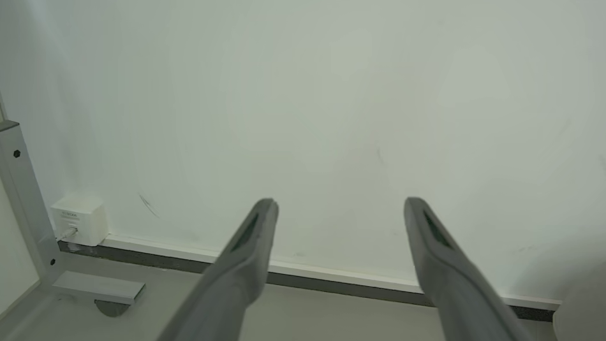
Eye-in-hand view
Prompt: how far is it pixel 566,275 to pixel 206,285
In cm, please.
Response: approx 88.7 cm

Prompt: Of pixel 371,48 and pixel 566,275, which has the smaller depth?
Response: Pixel 371,48, I think.

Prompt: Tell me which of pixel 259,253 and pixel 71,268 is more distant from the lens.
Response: Pixel 71,268 is further.

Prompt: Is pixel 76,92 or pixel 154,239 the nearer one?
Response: It looks like pixel 76,92 is nearer.

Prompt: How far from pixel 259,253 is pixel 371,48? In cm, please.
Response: Just about 49.9 cm.

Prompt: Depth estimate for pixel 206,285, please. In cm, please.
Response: About 7.5 cm from the camera.

